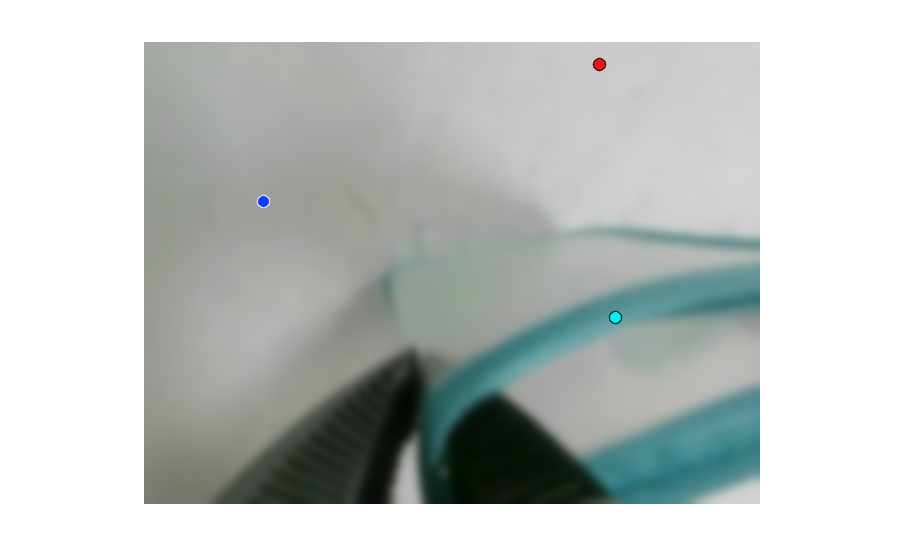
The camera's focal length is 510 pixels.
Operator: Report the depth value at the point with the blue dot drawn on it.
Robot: 12.0in
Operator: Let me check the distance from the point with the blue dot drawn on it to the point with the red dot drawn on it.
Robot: 9.1in
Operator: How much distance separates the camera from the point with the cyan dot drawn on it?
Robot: 4.8in
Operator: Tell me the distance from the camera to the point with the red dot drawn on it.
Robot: 13.0in
